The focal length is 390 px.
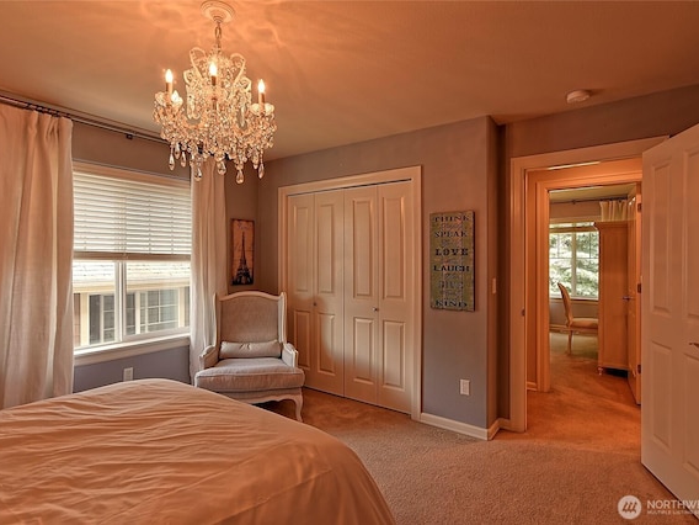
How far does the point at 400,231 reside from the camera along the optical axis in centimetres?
349

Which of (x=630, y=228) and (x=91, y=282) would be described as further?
(x=630, y=228)

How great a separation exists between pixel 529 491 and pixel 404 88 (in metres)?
2.57

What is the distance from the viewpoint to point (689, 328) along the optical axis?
2219mm

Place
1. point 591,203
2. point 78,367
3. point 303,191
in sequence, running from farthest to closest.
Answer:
1. point 591,203
2. point 303,191
3. point 78,367

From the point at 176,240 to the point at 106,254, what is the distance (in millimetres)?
650

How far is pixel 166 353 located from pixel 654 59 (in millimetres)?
4085

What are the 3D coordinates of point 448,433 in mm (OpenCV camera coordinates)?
(776, 1341, 3090)

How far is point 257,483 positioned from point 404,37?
6.66 feet

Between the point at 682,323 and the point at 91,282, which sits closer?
the point at 682,323

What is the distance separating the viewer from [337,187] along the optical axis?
385cm

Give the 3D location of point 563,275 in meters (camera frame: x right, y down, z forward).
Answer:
(4.18, 0.25, 7.79)

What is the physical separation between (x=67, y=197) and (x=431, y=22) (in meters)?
2.67

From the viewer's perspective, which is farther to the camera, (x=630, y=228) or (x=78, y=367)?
(x=630, y=228)

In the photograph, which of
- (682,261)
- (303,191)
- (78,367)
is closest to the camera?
(682,261)

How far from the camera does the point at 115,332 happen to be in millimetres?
3237

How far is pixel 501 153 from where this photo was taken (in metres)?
3.23

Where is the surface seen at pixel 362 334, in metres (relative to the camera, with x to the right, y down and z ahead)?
(0.12, 0.69, 3.74)

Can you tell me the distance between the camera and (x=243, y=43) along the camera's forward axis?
2.00m

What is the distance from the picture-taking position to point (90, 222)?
303 centimetres

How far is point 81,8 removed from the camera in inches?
66.8

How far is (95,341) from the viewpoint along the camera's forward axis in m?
3.11

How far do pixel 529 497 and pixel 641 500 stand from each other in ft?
2.04
